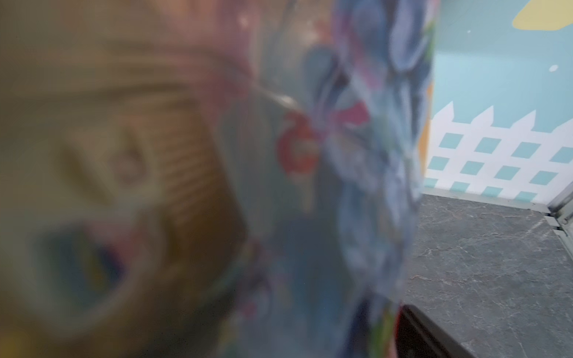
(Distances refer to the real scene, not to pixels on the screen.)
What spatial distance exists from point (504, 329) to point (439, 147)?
0.928 feet

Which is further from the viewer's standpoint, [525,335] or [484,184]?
[484,184]

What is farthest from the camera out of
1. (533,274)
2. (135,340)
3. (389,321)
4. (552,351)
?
(533,274)

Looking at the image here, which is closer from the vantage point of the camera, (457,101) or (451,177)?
(457,101)

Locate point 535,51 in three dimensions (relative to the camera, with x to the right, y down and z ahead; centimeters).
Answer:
(34.7, -16.5, 36.2)

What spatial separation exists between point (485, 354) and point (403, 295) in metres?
0.103

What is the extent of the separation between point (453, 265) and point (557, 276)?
0.503 ft

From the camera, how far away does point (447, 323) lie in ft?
1.087

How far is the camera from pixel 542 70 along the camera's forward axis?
374 mm

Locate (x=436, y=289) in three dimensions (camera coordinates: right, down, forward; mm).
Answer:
(218, 151, 363)

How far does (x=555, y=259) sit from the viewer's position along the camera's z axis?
0.408 meters

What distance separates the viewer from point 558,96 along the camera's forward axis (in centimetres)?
39.0

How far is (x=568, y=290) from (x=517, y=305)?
93 millimetres

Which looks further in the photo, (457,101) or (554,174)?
(554,174)

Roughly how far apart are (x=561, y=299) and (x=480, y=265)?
0.331 ft

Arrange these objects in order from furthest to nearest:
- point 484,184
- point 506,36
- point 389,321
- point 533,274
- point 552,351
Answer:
1. point 484,184
2. point 533,274
3. point 506,36
4. point 552,351
5. point 389,321

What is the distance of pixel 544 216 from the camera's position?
47.4cm

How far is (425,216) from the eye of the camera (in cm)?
45.8

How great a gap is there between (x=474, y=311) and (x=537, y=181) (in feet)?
0.997

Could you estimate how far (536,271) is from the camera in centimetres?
39.1

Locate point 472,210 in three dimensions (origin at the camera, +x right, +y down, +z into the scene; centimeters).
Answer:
(34.8, 5.6, 47.5)

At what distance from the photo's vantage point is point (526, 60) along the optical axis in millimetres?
370

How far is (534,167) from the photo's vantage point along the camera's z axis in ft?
1.525
